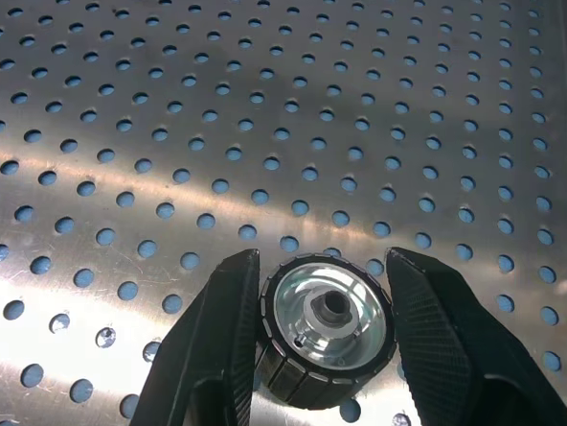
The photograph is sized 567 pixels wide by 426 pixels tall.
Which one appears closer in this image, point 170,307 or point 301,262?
point 301,262

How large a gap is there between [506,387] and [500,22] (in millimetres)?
267

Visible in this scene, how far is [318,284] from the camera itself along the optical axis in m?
0.103

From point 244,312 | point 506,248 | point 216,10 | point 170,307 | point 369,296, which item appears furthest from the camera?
point 216,10

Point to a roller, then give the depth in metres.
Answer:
[326,331], 0.095 metres

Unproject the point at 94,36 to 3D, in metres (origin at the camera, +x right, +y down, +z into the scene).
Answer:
(-0.104, -0.096, 0.207)

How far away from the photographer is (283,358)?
0.092 metres

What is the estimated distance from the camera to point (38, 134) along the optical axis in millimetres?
177

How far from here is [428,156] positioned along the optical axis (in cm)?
19.0

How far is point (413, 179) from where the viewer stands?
0.183 meters

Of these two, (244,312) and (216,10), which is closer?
(244,312)

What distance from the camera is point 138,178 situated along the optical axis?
0.168m

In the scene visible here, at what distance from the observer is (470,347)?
61mm

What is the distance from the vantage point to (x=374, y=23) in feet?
0.766

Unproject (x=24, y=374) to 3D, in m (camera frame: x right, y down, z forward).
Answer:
(-0.089, 0.056, 0.128)

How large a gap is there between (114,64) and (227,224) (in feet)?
0.368

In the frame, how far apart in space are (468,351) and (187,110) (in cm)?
16.7
